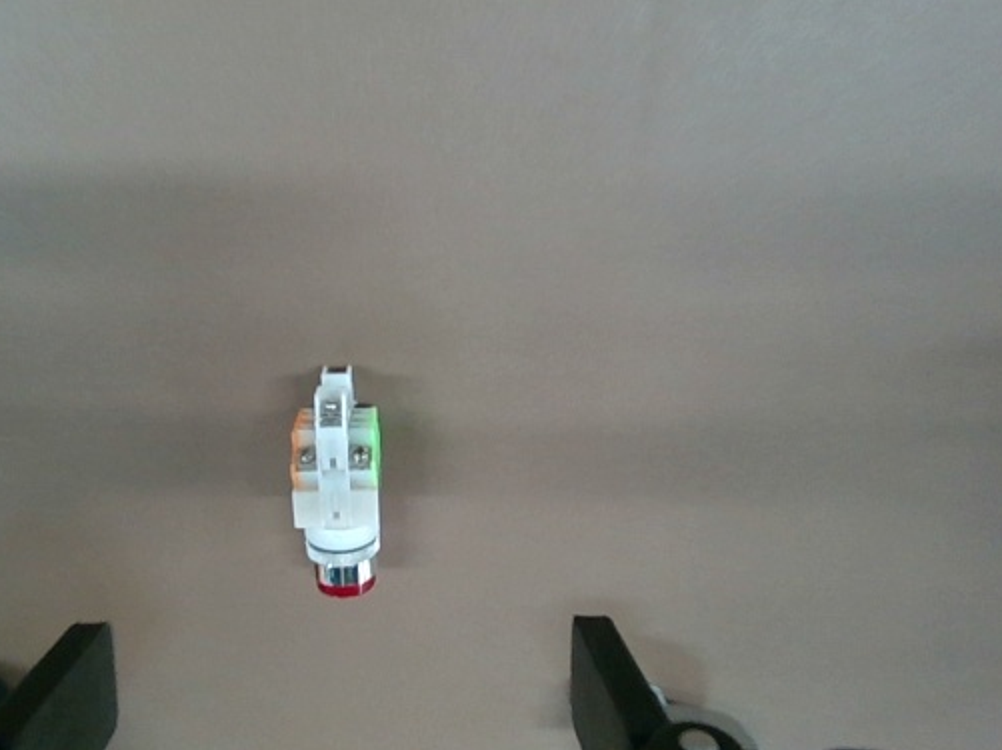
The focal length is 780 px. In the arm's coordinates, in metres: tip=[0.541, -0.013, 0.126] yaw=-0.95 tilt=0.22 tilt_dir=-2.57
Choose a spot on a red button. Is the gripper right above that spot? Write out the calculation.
Red button: pixel (337, 497)
Where the gripper would land: (369, 421)
Gap right in the picture ≈ -0.012 m
Gap up in the picture ≈ -0.023 m
Picture right, in the arm's axes = (cos(yaw), sin(yaw)) = (cos(-0.95), sin(-0.95)) = (0.582, -0.813)
Picture up, in the arm's axes = (-sin(yaw), cos(yaw)) = (0.813, 0.582)
Move = gap right · picture right + gap up · picture up = -0.012 · (0.582, -0.813) + (-0.023) · (0.813, 0.582) = (-0.026, -0.004) m
Target = tip + move = (0.541, -0.013) + (-0.026, -0.004) = (0.515, -0.017) m
Length of the move = √((-0.026)² + (-0.004)²) = 0.026 m
Lined up (within 0.02 m)? 0.026 ≥ 0.02, so no
